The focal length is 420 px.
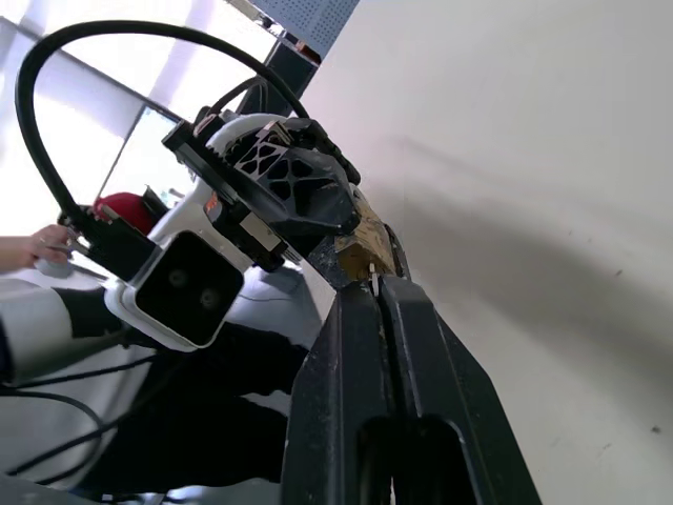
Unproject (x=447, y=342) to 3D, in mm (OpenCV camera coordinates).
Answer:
(19, 15, 69)

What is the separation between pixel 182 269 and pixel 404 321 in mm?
126

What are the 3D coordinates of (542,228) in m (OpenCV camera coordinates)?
(0.109, -0.012, 0.211)

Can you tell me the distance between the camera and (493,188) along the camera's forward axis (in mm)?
251

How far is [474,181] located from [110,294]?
0.217 m

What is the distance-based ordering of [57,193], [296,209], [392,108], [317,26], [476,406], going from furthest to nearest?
1. [317,26]
2. [392,108]
3. [57,193]
4. [296,209]
5. [476,406]

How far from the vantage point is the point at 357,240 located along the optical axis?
0.369ft

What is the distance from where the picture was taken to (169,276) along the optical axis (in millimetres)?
169

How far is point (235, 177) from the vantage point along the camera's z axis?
0.152 metres

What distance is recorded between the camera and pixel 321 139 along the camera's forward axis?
18.0 centimetres

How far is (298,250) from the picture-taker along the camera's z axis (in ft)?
0.448

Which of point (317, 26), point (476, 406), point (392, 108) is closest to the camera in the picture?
point (476, 406)

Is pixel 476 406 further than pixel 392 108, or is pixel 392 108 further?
pixel 392 108

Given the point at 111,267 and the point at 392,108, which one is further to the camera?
the point at 392,108

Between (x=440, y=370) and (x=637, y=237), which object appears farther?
(x=637, y=237)

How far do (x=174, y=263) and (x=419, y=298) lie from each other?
0.405 feet

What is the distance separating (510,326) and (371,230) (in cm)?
12.0

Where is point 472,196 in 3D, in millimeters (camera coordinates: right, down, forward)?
(90, -36, 263)

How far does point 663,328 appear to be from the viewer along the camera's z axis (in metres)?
0.151

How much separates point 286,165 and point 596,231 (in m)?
0.147

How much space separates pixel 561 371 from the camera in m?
0.174

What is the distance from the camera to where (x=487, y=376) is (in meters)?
0.065

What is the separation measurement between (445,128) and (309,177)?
225 millimetres
